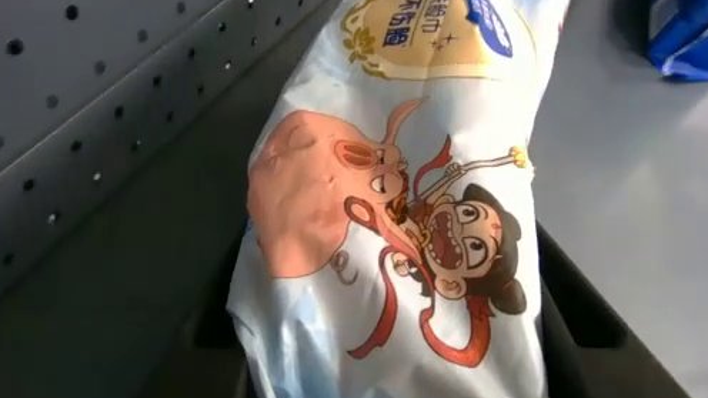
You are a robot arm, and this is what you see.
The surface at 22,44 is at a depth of 175 mm.
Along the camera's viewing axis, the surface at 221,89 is 280 mm out.
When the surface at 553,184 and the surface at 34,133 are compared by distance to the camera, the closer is the surface at 34,133.
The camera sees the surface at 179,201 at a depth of 241 mm.
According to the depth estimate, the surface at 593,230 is 232 mm from the camera.
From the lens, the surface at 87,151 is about 215 mm away.
